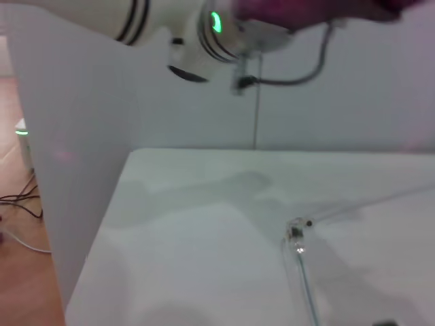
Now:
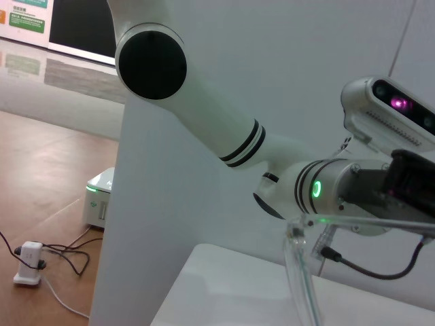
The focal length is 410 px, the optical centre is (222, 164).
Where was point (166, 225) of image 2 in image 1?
[93, 142]
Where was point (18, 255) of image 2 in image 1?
out of view
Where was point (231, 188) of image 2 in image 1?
[146, 87]
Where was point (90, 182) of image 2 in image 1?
[18, 126]
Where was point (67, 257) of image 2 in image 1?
[22, 205]
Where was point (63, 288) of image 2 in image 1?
[27, 234]
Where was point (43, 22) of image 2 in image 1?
out of view
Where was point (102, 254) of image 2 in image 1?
[40, 187]
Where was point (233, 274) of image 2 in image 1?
[171, 169]
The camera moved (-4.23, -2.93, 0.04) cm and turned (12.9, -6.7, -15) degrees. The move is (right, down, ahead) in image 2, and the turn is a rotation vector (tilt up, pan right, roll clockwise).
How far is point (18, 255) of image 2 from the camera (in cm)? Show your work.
In image 1: out of view, so can't triangulate
Estimated depth ≈ 160.9 cm
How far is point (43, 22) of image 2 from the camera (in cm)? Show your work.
In image 1: out of view, so can't triangulate
Estimated depth ≈ 379.9 cm
